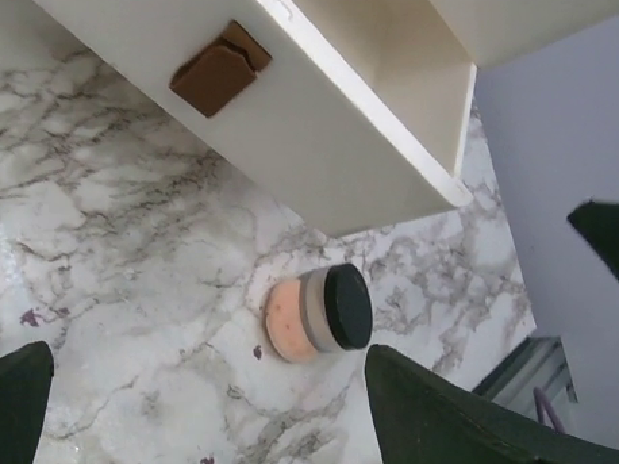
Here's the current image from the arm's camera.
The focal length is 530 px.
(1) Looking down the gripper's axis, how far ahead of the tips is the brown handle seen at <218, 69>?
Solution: approx. 10.8 centimeters
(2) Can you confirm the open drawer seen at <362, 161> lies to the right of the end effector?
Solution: yep
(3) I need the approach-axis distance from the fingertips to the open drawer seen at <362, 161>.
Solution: approx. 11.1 centimeters
